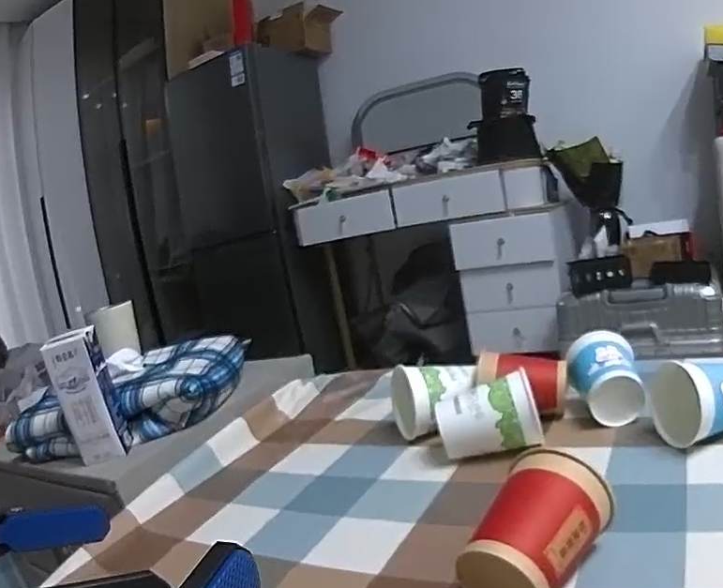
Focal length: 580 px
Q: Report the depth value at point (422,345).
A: roughly 2.088 meters
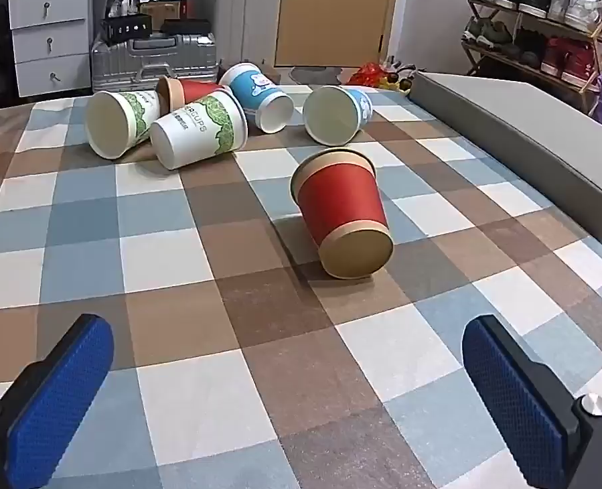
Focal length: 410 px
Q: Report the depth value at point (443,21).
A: roughly 1.999 meters
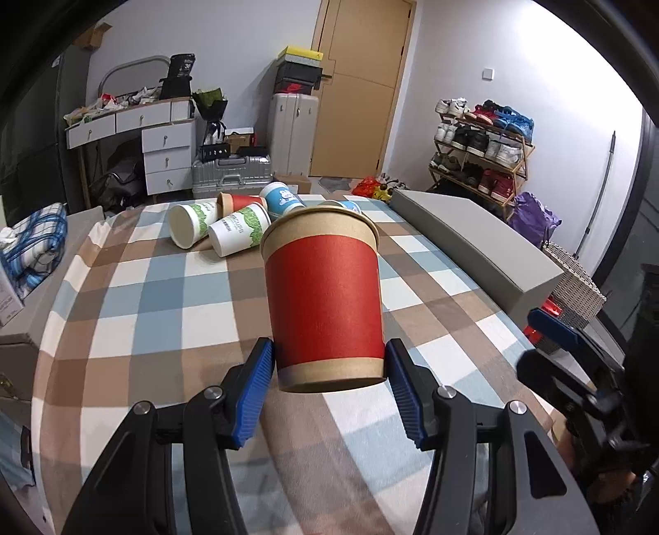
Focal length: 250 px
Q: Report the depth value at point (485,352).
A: roughly 0.291 meters
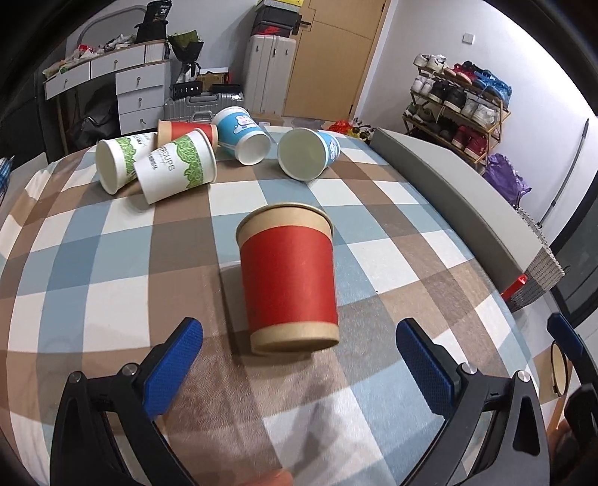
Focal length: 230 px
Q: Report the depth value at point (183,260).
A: roughly 0.179 meters
